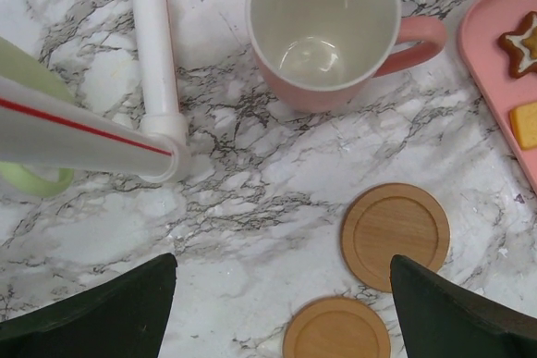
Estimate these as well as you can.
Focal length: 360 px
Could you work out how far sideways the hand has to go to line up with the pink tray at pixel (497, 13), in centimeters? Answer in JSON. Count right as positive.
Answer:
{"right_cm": 16.7}
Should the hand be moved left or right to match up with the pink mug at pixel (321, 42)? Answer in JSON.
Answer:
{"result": "right"}
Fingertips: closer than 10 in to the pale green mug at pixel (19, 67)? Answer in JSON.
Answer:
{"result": true}
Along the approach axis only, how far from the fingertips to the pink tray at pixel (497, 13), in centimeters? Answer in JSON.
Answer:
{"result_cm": 22.8}
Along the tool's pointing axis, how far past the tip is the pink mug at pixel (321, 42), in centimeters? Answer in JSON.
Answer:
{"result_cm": 20.1}
